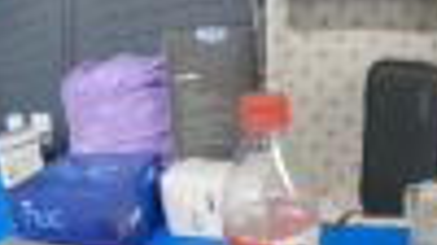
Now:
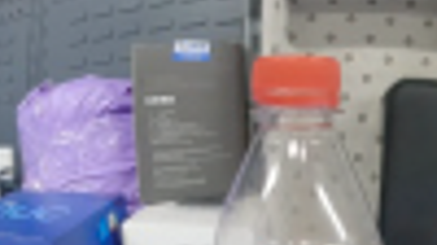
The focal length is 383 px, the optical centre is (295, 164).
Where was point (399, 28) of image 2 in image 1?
[382, 14]
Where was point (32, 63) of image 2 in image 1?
[66, 37]
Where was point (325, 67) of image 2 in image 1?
[279, 103]
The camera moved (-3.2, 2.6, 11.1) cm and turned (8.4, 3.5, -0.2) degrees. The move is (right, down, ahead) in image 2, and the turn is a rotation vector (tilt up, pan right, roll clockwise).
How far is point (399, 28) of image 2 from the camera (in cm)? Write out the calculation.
Match in image 1: (382, 14)
Lens distortion: too large to triangulate
Depth ≈ 42.5 cm
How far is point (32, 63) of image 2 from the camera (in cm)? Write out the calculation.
Match in image 1: (66, 37)
Lens distortion: too large to triangulate
Depth ≈ 71.0 cm
